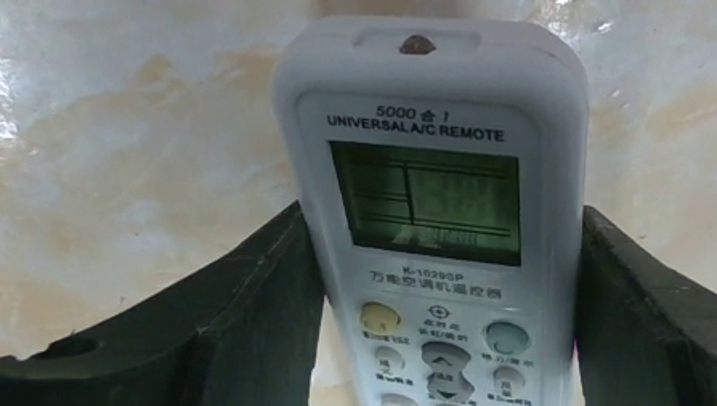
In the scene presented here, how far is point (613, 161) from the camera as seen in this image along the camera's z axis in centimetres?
15.3

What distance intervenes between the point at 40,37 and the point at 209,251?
56mm

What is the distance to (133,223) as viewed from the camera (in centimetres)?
15.4

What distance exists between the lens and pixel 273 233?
4.89 inches

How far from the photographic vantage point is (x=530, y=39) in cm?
9.4

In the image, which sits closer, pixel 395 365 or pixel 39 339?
pixel 395 365

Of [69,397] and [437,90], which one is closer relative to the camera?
[69,397]

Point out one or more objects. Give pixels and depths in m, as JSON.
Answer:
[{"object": "remote control", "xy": [430, 116], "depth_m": 0.097}]

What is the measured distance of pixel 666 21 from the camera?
135 mm

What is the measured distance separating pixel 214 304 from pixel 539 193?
0.158 feet

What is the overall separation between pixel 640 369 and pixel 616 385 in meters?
0.014

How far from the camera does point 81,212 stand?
5.96 inches

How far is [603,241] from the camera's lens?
4.57 inches

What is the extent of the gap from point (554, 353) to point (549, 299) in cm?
1.6

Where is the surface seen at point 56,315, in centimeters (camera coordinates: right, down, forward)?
(-6.6, 2.4, 16.6)

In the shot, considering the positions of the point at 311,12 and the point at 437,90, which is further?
the point at 311,12

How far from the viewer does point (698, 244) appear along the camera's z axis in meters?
0.169

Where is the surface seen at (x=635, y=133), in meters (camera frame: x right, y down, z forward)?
(0.063, -0.015, 0.149)
